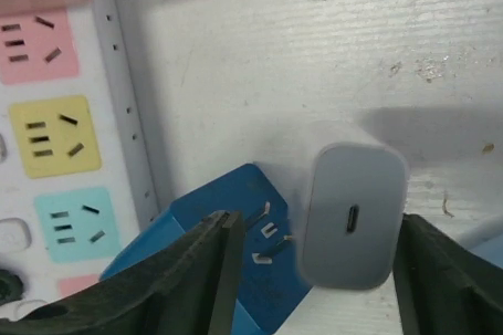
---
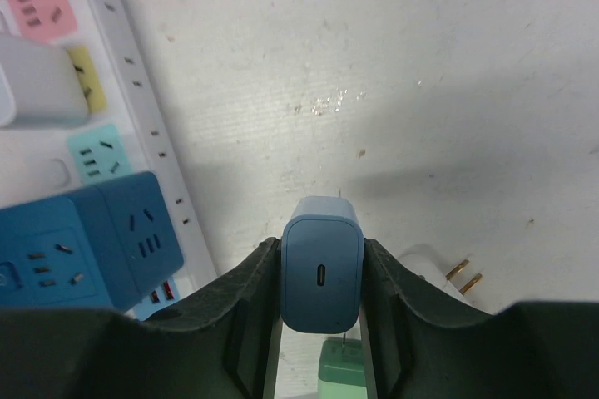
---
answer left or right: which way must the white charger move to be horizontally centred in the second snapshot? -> right
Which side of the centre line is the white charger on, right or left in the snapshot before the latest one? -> right
